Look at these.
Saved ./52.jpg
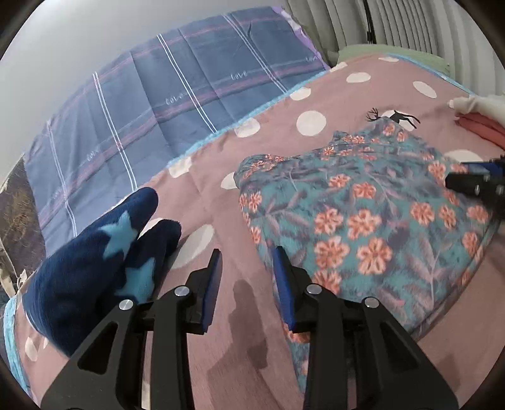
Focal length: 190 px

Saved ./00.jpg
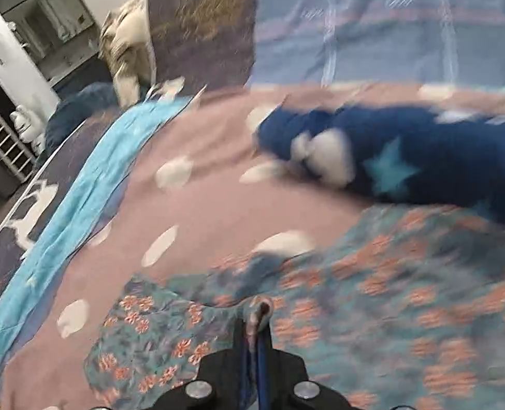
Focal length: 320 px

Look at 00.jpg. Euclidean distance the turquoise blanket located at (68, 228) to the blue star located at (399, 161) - 61 cm
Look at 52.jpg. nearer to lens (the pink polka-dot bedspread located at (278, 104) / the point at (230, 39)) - the pink polka-dot bedspread located at (278, 104)
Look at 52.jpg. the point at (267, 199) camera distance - 16 cm
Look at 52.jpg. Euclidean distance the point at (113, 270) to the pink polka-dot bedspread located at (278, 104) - 55 cm
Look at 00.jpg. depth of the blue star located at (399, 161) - 27 cm
